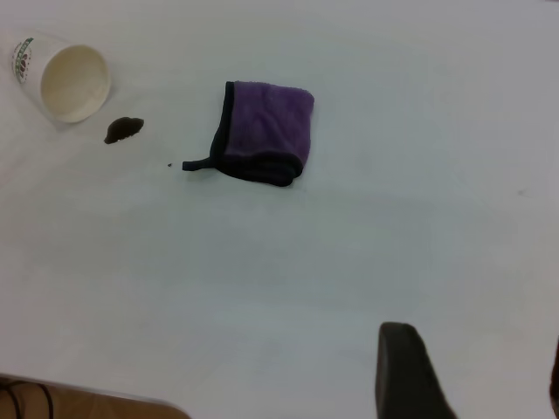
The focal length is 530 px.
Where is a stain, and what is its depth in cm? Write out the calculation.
Location: (125, 127)
Endpoints: (107, 134), (142, 120)
Size in the image = sqrt((142 - 107)^2 + (134 - 120)^2) = 38 px
Physical size ≈ 4.3 cm
Depth = focal length * physical size / size in the image = 530 * 4.3 / 38 = 60.0 cm
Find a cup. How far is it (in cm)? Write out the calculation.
Location: (65, 78)
Endpoints: (42, 110), (60, 40)
Size in the image = sqrt((60 - 42)^2 + (110 - 40)^2) = 72 px
Physical size ≈ 7.8 cm
Depth = focal length * physical size / size in the image = 530 * 7.8 / 72 = 57.4 cm
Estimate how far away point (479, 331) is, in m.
0.482
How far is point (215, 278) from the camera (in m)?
0.514
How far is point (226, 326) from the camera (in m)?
0.489
